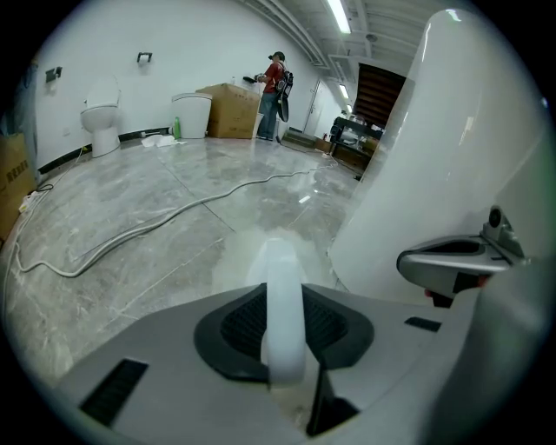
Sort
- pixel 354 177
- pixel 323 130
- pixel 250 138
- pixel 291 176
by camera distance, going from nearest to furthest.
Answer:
1. pixel 291 176
2. pixel 354 177
3. pixel 250 138
4. pixel 323 130

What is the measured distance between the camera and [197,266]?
7.87 inches

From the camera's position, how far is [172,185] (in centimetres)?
36.5

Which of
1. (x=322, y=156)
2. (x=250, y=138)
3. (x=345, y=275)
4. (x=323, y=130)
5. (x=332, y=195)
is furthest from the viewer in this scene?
(x=323, y=130)

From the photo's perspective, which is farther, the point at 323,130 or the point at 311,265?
the point at 323,130

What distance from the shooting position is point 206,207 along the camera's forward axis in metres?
0.32

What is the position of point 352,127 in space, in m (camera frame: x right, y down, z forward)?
(1.434, -1.838, 2.034)

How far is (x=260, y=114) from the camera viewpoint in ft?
5.44

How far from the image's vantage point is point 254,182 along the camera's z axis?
1.696 ft

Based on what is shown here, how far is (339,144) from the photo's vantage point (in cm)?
250.7

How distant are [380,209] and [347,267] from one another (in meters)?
0.13

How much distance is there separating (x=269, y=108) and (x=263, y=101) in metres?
0.16

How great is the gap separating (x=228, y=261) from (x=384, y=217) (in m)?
0.28

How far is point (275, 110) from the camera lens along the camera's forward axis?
5.834 feet

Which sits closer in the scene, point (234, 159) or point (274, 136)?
point (234, 159)

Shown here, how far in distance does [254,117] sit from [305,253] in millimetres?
1923

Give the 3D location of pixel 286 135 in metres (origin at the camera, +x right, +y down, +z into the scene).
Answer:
(0.196, -2.218, 3.007)

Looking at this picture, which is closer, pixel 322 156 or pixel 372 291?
pixel 372 291

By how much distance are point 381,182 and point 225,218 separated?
13.03 inches

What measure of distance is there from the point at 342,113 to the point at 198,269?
24.702ft

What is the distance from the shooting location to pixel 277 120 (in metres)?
1.90

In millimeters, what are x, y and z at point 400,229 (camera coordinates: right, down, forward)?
(180, 11, 153)

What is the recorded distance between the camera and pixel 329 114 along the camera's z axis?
4.61m
